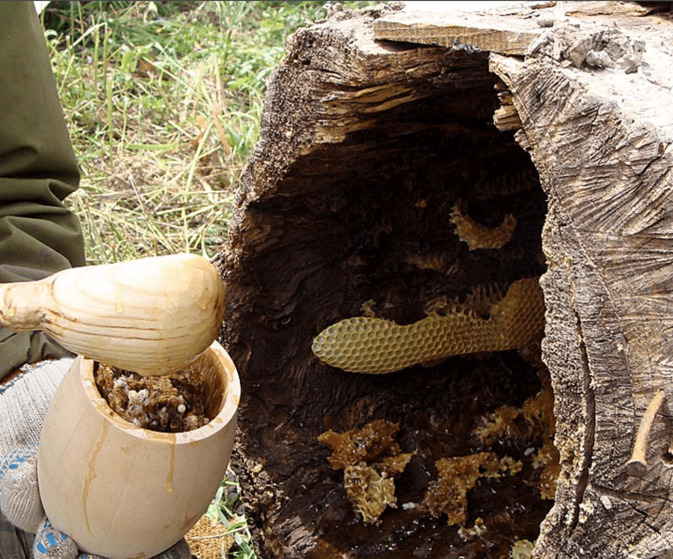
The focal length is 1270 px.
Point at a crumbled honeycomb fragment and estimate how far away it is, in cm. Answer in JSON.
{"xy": [434, 334], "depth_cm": 99.0}
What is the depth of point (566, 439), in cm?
68.2
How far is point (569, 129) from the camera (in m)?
0.664
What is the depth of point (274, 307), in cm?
92.3
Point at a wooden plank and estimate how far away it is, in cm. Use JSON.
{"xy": [459, 30], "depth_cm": 72.4}
